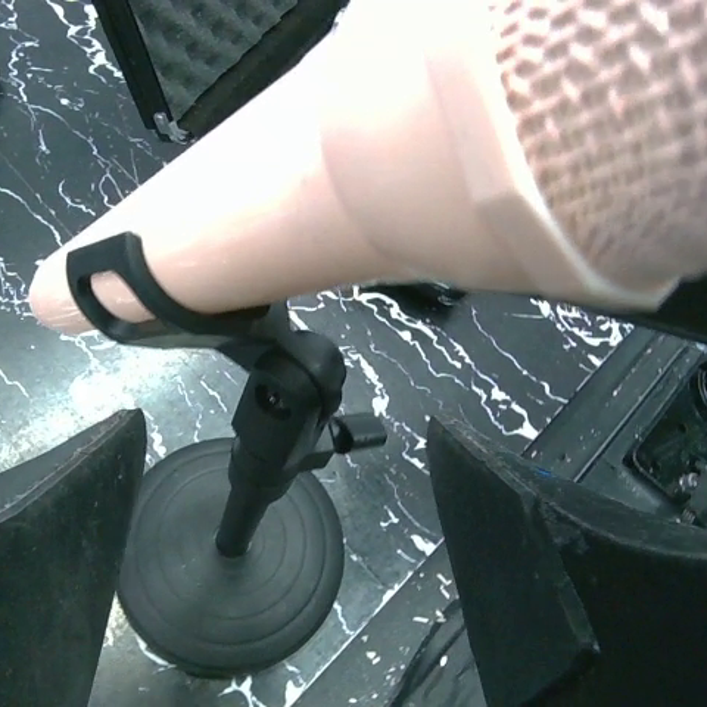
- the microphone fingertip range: 98 millimeters.
